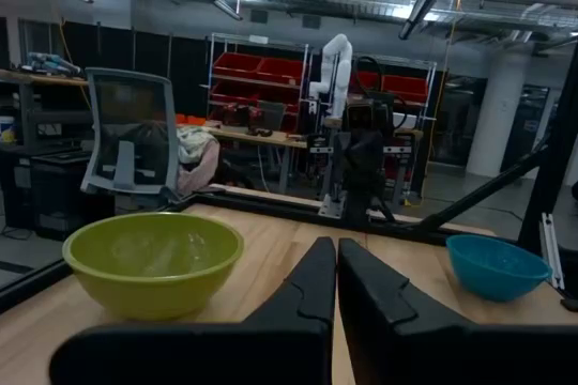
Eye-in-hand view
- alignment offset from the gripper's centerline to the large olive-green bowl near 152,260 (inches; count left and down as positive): 9, 7
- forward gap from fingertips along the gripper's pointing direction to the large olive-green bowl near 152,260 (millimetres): 297
